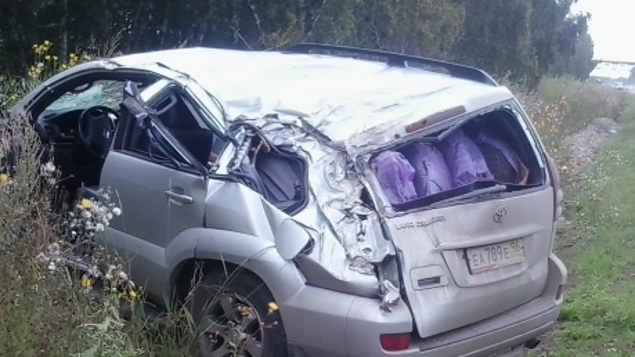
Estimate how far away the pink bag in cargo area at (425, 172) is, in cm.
499.2
